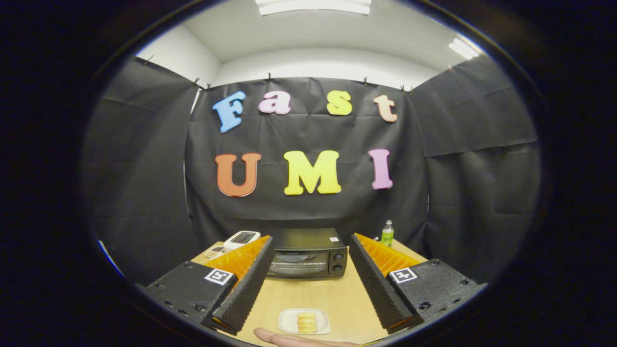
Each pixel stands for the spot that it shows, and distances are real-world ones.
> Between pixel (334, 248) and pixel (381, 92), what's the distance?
Close to 142.6 centimetres.
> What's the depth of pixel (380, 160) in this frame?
It's 101.0 centimetres away.
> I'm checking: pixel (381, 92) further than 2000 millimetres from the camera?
No
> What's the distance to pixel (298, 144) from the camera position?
I'd say 102.3 centimetres.
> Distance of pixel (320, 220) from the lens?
Pixel (320, 220) sits about 92.6 centimetres away.
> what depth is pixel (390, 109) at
Approximately 108.9 centimetres.
